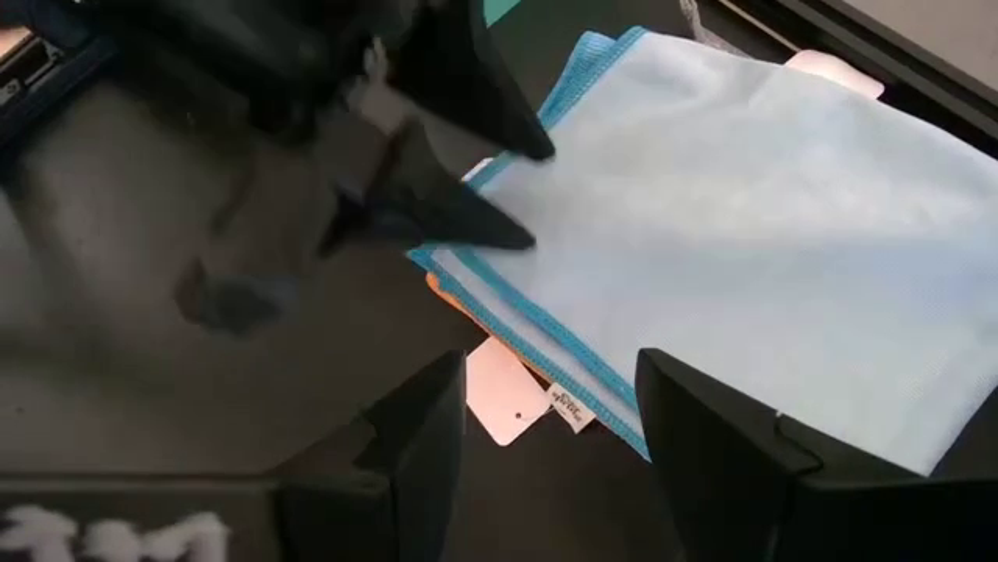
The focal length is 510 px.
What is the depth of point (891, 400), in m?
0.197
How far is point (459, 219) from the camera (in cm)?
17.4
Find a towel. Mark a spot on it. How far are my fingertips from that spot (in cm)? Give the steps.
Where the fingertips would meet: at (550, 370), depth ~ 10.9 cm
Towel: at (760, 217), depth ~ 22.0 cm
Ahead = object depth - fingertip depth = 22.0 - 10.9 = 11.1 cm
Right of the fingertips ~ 10.2 cm
Down from the fingertips ~ -4.7 cm
Total distance = sqrt(ahead**2 + right**2 + down**2) = sqrt(11.1**2 + 10.2**2 + (-4.7)**2) = 15.8 cm
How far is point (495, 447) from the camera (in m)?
0.256
